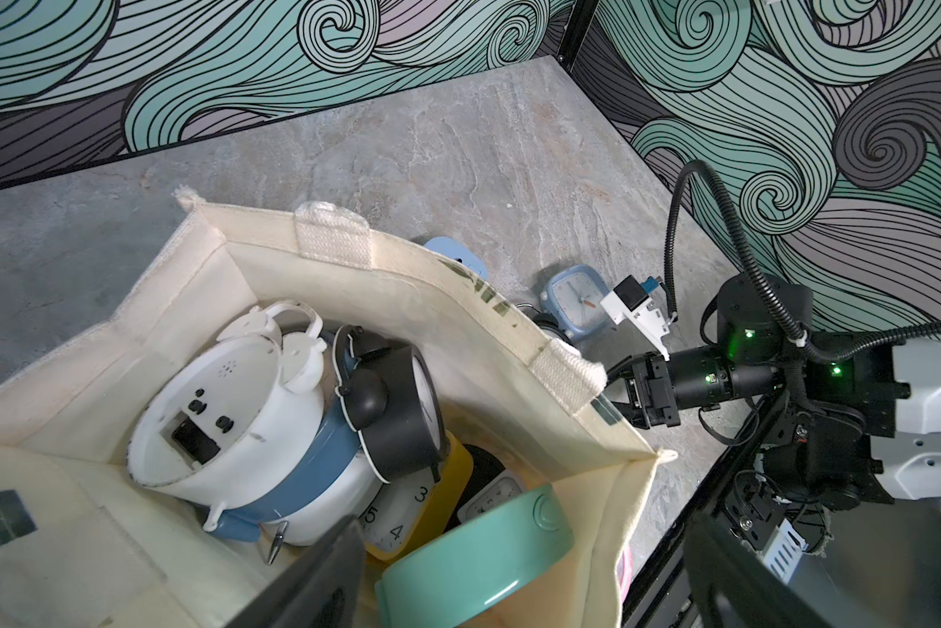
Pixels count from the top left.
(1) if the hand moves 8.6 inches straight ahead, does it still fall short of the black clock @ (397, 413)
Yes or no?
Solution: no
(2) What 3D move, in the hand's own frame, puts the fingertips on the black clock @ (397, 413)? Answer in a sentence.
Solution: Move the gripper 3.3 inches left, 3.0 inches down and 5.0 inches forward.
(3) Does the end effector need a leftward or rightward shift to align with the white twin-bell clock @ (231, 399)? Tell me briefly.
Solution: Left!
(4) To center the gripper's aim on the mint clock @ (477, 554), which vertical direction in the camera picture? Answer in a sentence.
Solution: It has to go down to point at the mint clock @ (477, 554).
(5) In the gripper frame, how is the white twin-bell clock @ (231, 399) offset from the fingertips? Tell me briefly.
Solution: Shift 6.5 inches left, 1.8 inches down and 4.1 inches forward.
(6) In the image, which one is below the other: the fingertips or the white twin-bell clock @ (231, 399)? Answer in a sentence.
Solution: The fingertips appear below the white twin-bell clock @ (231, 399) in the image.
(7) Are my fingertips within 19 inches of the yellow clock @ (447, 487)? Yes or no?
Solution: yes
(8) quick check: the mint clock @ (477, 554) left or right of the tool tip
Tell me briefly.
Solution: Hmm, left.
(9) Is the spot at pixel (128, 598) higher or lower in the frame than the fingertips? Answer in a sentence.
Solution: The spot at pixel (128, 598) is lower in the frame.
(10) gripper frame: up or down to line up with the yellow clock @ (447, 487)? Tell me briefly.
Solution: Shift down.
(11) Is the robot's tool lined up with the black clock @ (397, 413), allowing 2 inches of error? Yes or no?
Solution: no
